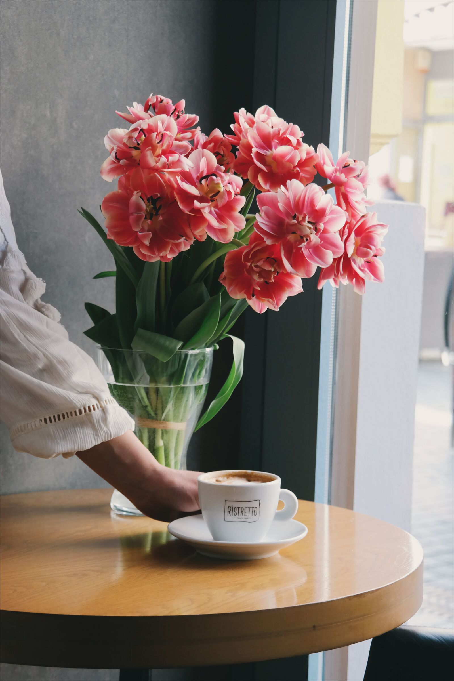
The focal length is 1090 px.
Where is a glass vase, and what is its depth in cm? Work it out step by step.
Location: (159, 402)
Opposite edges: (139, 515), (161, 361)
Span in the image = sqrt((161 - 139)^2 + (515 - 361)^2) = 156 px
True span ≈ 18.6 cm
Distance from the camera = focal length * true span / span in the image = 1090 * 18.6 / 156 = 130.0 cm
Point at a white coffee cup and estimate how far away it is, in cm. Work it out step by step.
Location: (243, 504)
Opposite edges: (200, 502), (297, 505)
Span in the image = sqrt((297 - 200)^2 + (505 - 502)^2) = 97 px
True span ≈ 10.3 cm
Distance from the camera = focal length * true span / span in the image = 1090 * 10.3 / 97 = 115.7 cm
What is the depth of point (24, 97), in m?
1.538
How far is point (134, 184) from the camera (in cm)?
120.0
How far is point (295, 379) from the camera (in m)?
1.738
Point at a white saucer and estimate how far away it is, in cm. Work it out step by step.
Location: (237, 549)
Opposite edges: (169, 531), (302, 538)
Span in the image = sqrt((302 - 169)^2 + (538 - 531)^2) = 133 px
True span ≈ 14.3 cm
Distance from the camera = focal length * true span / span in the image = 1090 * 14.3 / 133 = 117.2 cm
